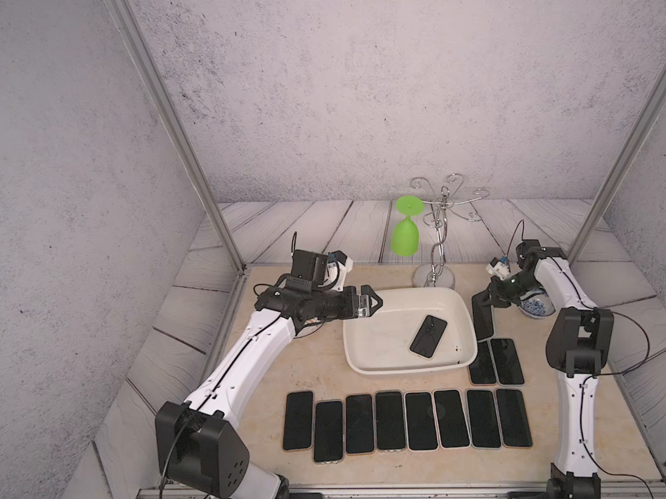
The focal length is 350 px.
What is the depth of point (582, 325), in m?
0.683
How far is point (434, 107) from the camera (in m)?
0.879
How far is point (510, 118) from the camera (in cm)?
89.6
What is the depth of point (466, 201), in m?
0.942
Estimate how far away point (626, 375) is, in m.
0.990
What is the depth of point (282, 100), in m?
0.865
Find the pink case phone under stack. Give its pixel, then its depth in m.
(432, 326), 1.057 m
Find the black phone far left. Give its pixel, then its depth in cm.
(328, 420), 87.8 cm
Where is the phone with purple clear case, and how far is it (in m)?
(298, 405), 0.901 m
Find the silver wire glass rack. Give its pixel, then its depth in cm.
(448, 197), 94.1 cm
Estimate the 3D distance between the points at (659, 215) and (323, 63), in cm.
89.3
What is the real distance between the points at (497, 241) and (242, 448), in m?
1.023
